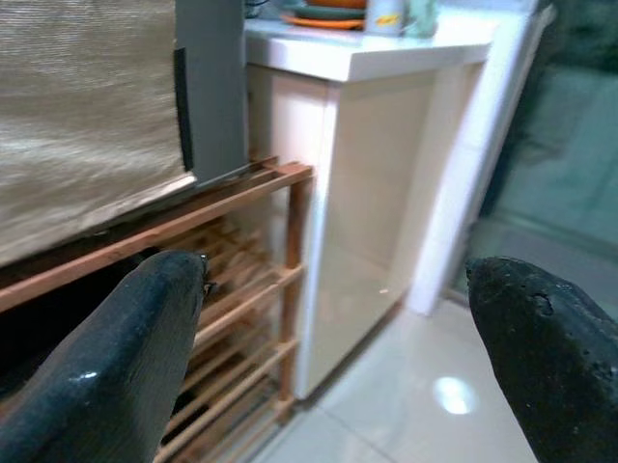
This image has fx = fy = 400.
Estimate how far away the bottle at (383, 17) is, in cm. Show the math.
True size ≈ 8.0 cm
Edges: (366, 17), (404, 17)
Size in the image = 404 − 366 = 38 px
Depth = focal length × true size ÷ size in the image = 400 × 8.0 ÷ 38 = 84.2 cm
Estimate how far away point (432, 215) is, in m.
1.077
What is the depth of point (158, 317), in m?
0.069
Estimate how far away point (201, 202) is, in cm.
45.6
